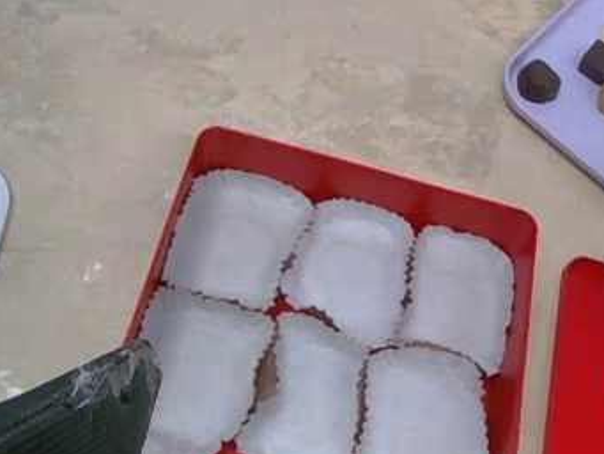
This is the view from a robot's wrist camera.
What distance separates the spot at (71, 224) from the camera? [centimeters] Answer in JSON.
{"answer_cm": 45.9}

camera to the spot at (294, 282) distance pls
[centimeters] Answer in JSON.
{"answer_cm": 43.6}

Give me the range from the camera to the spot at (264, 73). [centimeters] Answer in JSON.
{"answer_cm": 52.1}

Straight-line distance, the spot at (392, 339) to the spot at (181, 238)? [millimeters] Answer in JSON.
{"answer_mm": 130}

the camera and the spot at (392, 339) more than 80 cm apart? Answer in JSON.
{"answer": false}

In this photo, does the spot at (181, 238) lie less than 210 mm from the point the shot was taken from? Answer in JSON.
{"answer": false}

